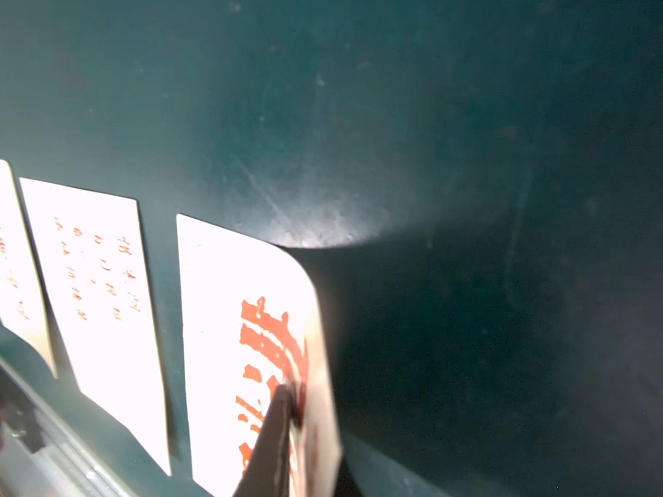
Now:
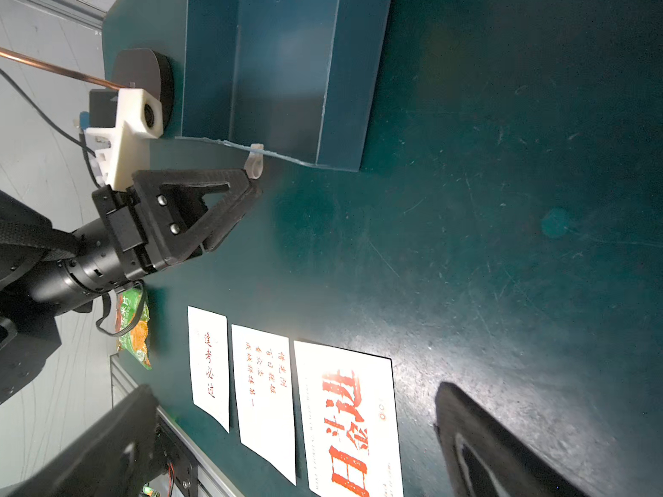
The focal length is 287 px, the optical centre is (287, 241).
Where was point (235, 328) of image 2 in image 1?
[28, 187]
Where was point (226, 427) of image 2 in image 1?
[52, 368]
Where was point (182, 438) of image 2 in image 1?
[6, 369]
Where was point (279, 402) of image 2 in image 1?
[131, 338]
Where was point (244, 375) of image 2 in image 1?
[63, 285]
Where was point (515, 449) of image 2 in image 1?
on the gripper
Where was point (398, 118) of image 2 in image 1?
out of view
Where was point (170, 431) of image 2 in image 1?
out of view
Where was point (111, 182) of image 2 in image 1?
out of view
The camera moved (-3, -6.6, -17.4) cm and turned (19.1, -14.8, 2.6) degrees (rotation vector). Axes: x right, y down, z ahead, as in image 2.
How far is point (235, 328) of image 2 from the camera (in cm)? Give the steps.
Same point in image 1: (28, 187)
Lens distortion: small
With the camera's turn undone = (28, 187) rotated by (-19.1, 14.8, -2.6) degrees = (139, 293)
Shift in x = 139 - 235 = -96 px
Pixels from centre = 139 - 287 = -148 px
Depth = (focal length * move right - pixels from centre * move ahead) / shift = (287 * (-3) - (-148) * (-17.4)) / (-96) = (-861 - 2575.2) / (-96) = -3436.2 / (-96) = 35.8 cm
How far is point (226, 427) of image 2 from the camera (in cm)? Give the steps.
Same point in image 1: (52, 368)
Lens distortion: small, but non-square pixels can throw off triangulation
Depth by eye ~ 37.7 cm
